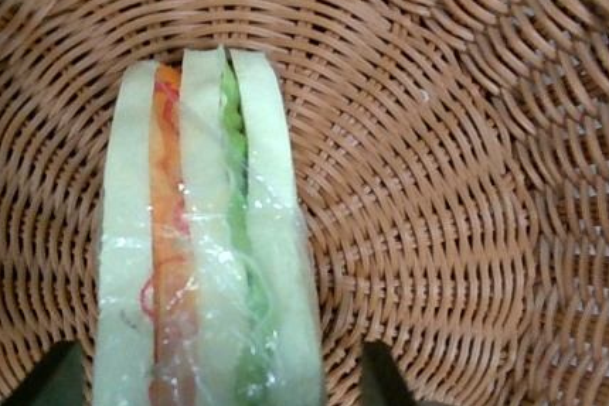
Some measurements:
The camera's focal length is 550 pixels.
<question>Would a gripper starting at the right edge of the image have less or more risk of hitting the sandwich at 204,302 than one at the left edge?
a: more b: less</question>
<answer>b</answer>
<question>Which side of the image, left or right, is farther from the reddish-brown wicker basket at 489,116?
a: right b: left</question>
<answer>b</answer>
